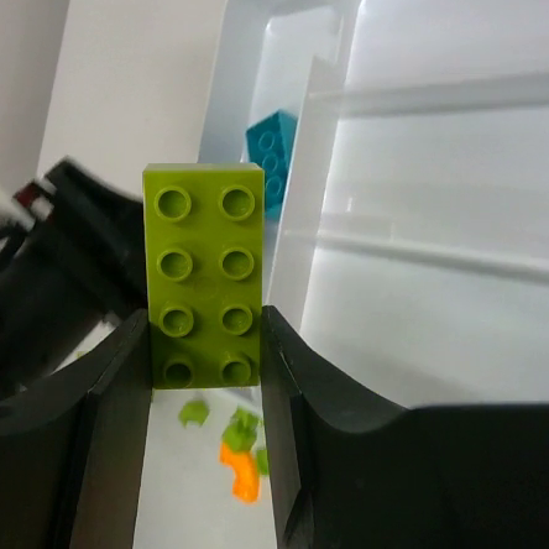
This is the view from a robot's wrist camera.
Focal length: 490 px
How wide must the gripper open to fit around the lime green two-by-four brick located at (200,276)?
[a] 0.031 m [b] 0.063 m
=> a
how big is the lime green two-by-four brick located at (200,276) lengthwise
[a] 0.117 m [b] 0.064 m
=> b
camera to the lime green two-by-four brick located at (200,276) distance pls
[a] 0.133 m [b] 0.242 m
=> a
